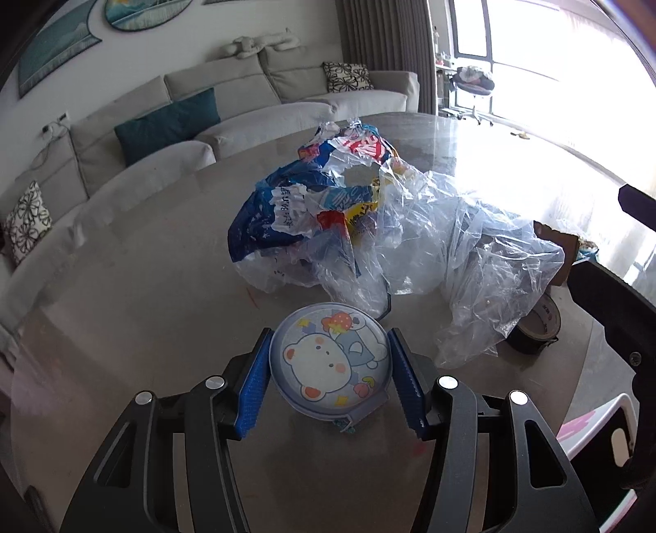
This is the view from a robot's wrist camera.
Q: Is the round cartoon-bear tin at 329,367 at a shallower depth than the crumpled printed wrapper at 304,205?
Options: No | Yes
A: Yes
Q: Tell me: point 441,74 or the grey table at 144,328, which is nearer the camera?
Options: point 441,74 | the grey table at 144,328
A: the grey table at 144,328
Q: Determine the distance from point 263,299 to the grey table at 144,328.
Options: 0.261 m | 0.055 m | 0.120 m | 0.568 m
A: 0.120 m
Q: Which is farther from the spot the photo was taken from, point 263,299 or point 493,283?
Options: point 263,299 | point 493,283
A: point 263,299
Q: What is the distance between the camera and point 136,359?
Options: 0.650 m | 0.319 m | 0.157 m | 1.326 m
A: 0.157 m
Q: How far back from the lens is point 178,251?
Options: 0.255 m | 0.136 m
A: 0.255 m
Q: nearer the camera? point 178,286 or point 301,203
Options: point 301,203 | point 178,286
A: point 301,203
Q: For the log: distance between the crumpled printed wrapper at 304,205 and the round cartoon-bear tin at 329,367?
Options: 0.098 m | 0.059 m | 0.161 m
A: 0.098 m
